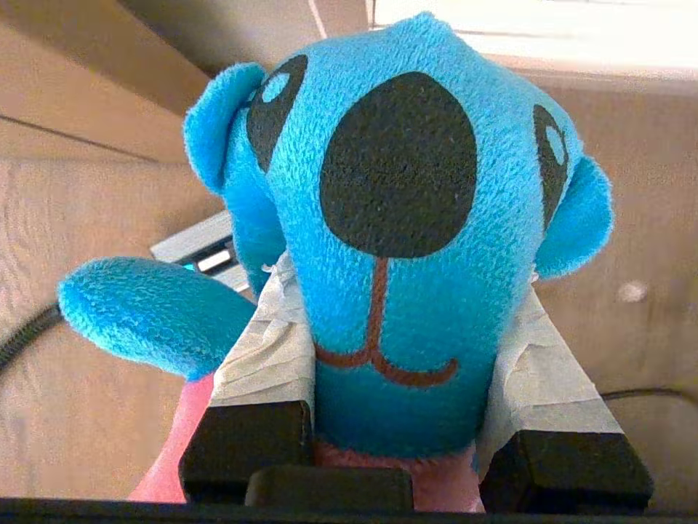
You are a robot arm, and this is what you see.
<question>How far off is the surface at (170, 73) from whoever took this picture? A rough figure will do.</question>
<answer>The surface at (170, 73) sits about 0.31 m away.</answer>
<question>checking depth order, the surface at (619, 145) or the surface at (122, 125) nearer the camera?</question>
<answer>The nearer one is the surface at (122, 125).</answer>
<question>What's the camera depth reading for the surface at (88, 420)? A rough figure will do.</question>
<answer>Roughly 0.68 m.</answer>
